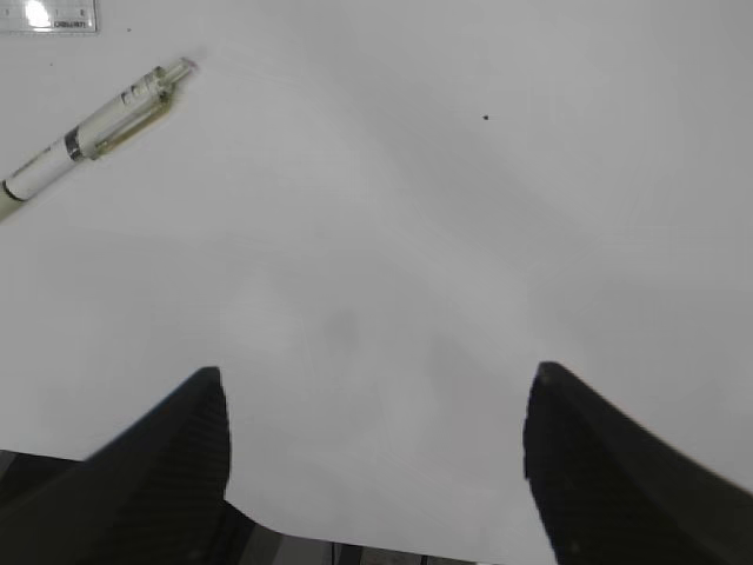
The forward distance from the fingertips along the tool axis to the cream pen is 15cm.
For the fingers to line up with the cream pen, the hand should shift 12cm to the left.
